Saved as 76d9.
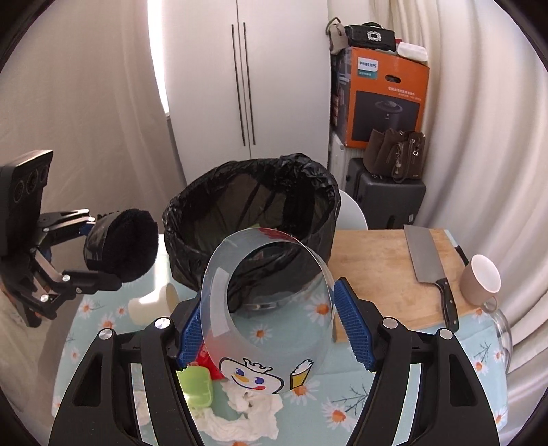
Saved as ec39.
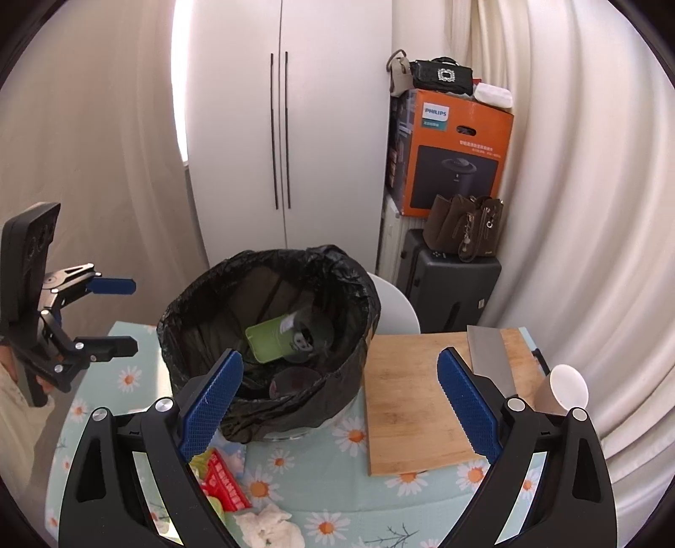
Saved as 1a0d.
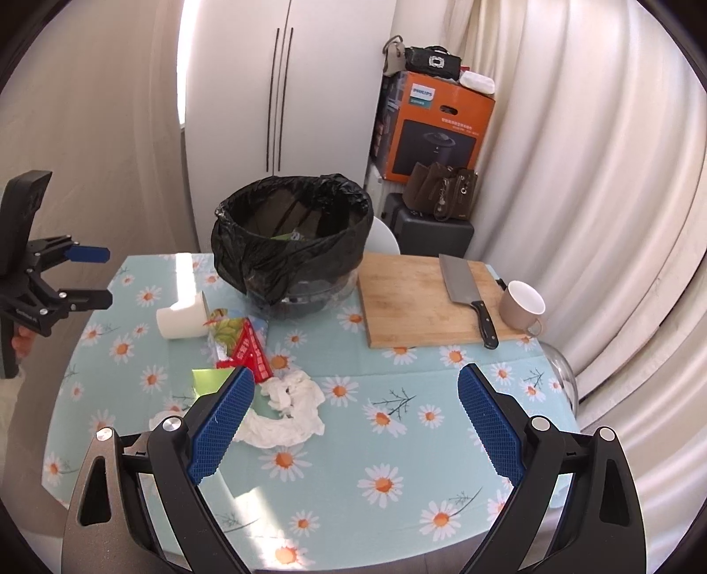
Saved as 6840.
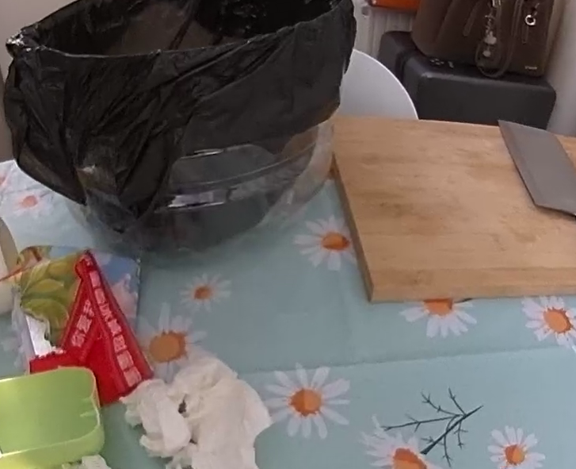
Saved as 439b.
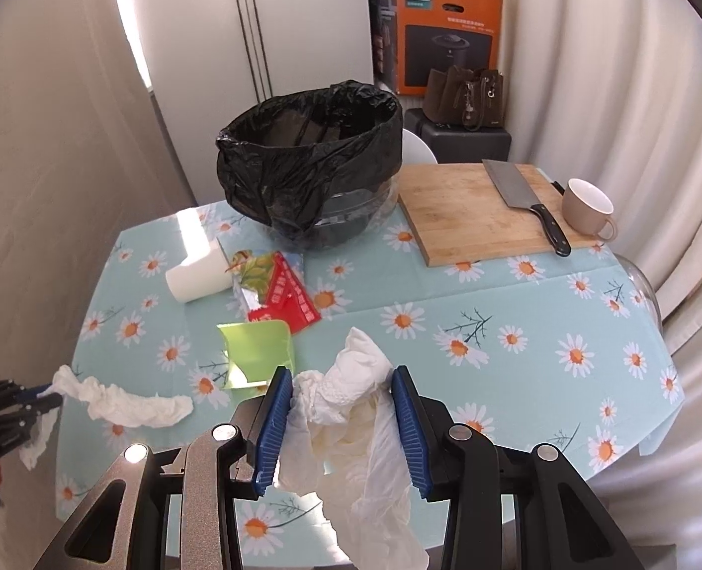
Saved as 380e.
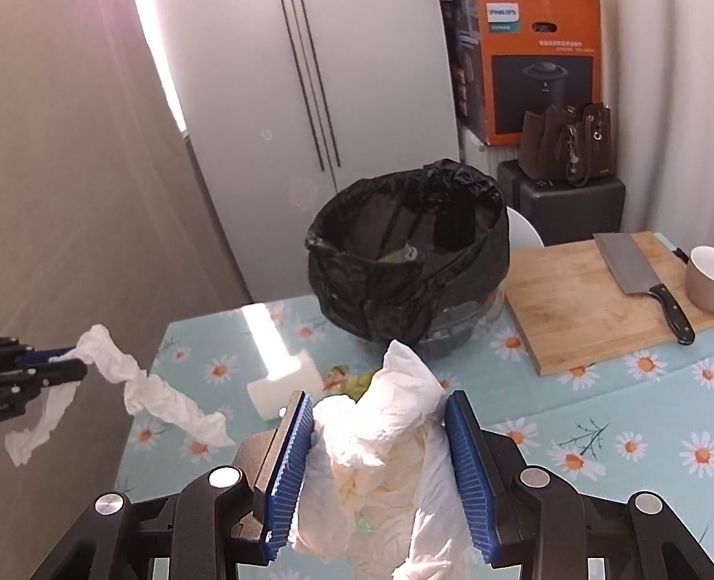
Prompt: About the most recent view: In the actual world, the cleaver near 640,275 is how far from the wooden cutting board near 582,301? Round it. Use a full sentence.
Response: A straight line from the cleaver near 640,275 to the wooden cutting board near 582,301 would be 13cm long.

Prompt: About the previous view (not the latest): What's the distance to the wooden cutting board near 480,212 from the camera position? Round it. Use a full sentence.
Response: The wooden cutting board near 480,212 is at a depth of 47cm.

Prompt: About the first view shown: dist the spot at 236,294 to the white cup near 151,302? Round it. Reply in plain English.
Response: Straight-line distance, the spot at 236,294 to the white cup near 151,302: 19cm.

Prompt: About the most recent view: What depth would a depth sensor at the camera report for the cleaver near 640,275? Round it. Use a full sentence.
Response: The range from the camera to the cleaver near 640,275 is 52cm.

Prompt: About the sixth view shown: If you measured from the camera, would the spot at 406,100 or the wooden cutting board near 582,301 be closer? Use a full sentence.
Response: Between the spot at 406,100 and the wooden cutting board near 582,301, the lens is nearest to the wooden cutting board near 582,301.

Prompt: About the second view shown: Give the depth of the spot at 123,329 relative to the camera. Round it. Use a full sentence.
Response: The range from the camera to the spot at 123,329 is 45cm.

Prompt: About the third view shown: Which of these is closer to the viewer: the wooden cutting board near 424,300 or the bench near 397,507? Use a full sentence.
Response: Of the bench near 397,507 and the wooden cutting board near 424,300, the one nearer the lens is the bench.

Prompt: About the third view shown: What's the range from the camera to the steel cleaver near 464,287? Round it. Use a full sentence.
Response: The distance from the camera to the steel cleaver near 464,287 is 57cm.

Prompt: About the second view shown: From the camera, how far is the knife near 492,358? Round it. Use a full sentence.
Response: The image puts the knife near 492,358 at a depth of 40cm.

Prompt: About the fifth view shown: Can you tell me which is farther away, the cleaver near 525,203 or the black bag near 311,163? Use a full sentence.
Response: Checking the cleaver near 525,203 against the black bag near 311,163, the farther from the camera turns out to be the cleaver.

